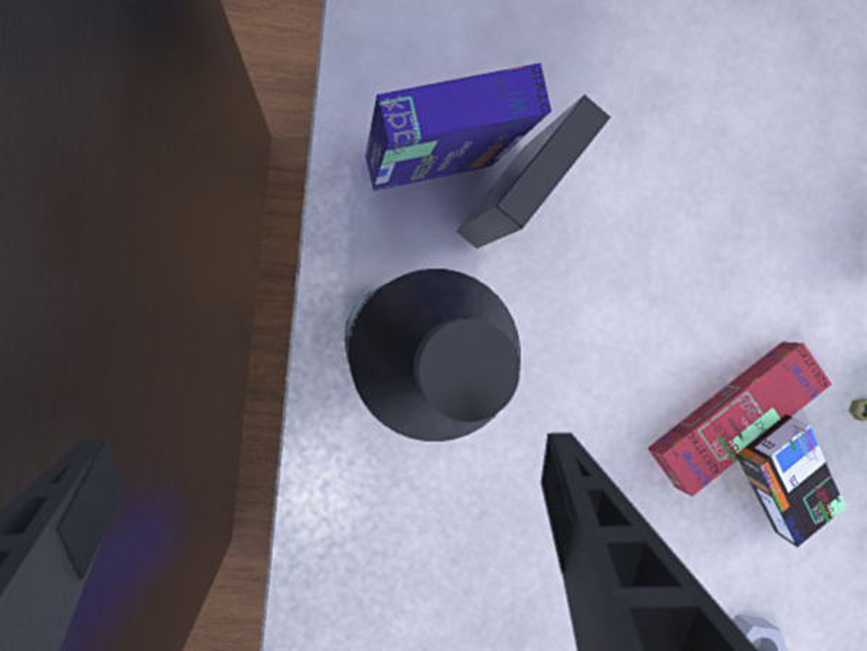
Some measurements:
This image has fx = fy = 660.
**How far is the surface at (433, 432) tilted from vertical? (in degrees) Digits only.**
26

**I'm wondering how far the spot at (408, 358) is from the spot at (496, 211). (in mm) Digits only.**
122

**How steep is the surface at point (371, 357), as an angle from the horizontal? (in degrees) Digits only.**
64

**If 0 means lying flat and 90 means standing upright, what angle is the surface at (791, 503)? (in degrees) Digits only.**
17

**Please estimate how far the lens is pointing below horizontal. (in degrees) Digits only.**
81

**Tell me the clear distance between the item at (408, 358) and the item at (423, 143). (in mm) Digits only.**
58

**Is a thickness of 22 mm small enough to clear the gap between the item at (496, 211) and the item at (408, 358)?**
yep

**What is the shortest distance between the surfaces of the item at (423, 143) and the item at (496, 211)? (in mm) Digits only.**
8

